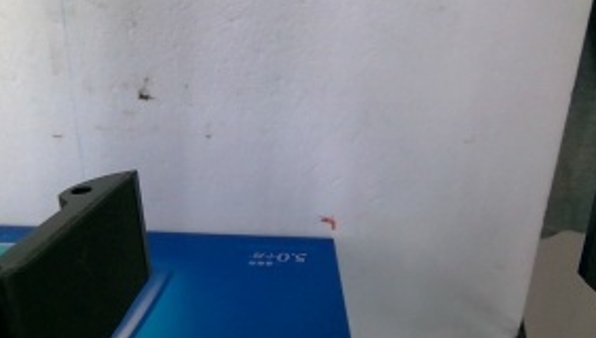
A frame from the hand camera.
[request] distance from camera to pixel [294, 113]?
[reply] 27.5 cm from the camera.
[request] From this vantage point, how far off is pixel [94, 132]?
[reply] About 27.8 cm.
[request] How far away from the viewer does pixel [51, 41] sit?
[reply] Somewhere near 26.2 cm.
